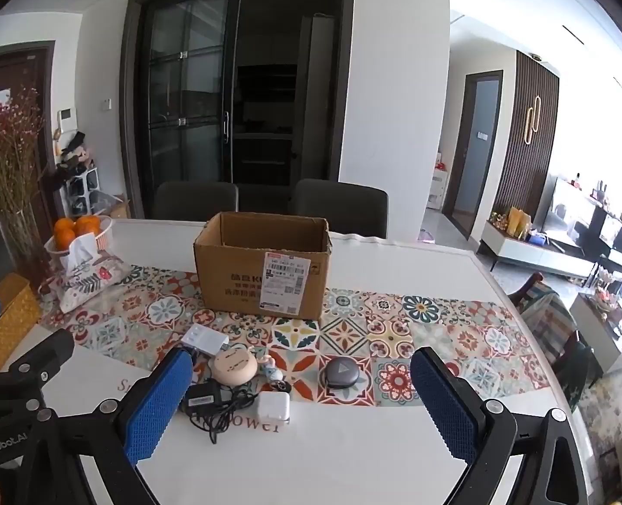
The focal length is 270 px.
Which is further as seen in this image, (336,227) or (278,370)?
(336,227)

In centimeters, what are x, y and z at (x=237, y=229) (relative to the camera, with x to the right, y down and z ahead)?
(-16.0, -5.1, 57.4)

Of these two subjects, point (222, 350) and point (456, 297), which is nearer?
point (222, 350)

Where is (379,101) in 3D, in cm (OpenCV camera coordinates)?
(40.3, -89.3, 135.5)

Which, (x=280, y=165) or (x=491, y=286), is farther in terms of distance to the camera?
(x=280, y=165)

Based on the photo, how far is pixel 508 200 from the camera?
2.273 meters

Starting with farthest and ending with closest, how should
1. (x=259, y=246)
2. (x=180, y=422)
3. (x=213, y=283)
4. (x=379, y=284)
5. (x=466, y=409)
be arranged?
(x=379, y=284)
(x=259, y=246)
(x=213, y=283)
(x=180, y=422)
(x=466, y=409)

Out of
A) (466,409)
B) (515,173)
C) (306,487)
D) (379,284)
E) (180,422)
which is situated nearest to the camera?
(466,409)

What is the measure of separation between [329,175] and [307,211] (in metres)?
0.682

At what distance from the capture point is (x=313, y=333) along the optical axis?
1.580ft

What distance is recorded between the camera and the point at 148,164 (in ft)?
5.553

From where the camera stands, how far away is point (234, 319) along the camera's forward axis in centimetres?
49.3

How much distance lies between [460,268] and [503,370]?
0.400 metres

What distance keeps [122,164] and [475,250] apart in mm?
3485

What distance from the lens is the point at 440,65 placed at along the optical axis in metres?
1.188

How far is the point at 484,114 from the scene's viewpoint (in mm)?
2856

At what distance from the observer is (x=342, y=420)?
33.0 centimetres

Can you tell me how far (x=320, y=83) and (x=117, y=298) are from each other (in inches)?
65.67

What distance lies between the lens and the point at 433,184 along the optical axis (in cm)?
350.1

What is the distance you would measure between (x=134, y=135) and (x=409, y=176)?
1.975 m

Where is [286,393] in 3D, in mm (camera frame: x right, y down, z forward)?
(-34, 197, 337)

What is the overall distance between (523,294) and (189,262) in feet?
3.302

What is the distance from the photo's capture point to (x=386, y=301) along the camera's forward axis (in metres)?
0.582
